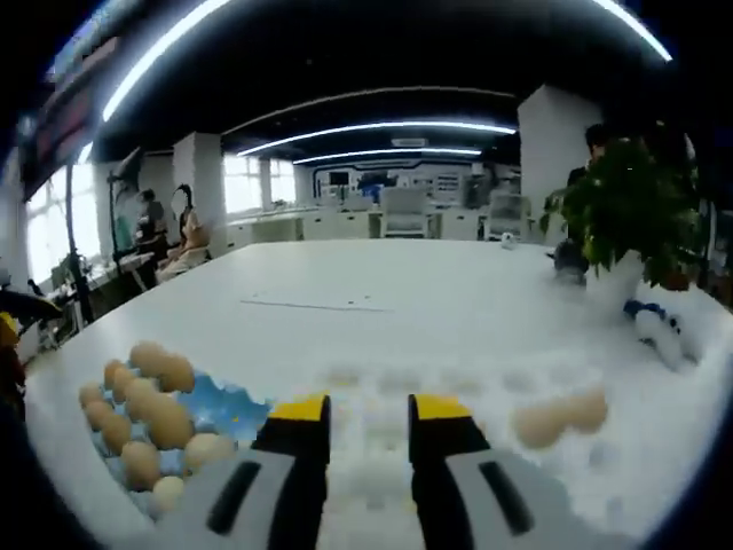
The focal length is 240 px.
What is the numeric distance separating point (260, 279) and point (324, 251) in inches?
11.13

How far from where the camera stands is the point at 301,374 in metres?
0.236

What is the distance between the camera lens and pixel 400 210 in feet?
7.619

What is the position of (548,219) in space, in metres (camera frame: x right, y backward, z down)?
(0.425, -0.442, -0.154)

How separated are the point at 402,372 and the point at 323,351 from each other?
99 mm

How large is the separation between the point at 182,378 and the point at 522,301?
0.488 metres

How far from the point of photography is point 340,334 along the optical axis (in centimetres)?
31.2

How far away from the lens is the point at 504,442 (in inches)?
4.42

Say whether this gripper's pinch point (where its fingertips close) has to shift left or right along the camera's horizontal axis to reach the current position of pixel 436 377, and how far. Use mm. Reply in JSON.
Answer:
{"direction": "right", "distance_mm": 56}

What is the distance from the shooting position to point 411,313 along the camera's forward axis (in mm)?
354

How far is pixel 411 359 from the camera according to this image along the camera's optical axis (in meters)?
0.254

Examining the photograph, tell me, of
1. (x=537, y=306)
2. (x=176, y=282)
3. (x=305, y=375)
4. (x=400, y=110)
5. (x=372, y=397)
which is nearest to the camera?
(x=372, y=397)

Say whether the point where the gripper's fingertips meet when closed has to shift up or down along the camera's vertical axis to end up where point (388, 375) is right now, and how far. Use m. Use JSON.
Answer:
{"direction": "down", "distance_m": 0.037}

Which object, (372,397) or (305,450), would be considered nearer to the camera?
(305,450)

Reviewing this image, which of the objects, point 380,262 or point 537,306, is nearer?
point 537,306

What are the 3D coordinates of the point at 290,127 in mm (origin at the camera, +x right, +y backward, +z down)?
(-1609, -3948, -3177)

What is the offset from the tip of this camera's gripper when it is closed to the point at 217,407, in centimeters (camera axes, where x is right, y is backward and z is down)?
(-14.6, -3.3, 5.4)

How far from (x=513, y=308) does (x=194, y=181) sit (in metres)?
4.453

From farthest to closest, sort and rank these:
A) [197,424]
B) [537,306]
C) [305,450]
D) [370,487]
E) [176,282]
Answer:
[176,282], [537,306], [197,424], [370,487], [305,450]

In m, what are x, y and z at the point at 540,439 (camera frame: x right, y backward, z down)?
(0.109, -0.100, 0.100)

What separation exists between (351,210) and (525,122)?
2883 millimetres

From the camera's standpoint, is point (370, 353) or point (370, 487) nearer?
point (370, 487)

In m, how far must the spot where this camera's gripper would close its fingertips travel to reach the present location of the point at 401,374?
0.111

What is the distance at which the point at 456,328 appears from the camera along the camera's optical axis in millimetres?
307

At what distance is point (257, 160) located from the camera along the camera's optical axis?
5124mm

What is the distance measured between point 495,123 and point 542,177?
2279mm

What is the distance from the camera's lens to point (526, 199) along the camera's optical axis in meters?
2.062
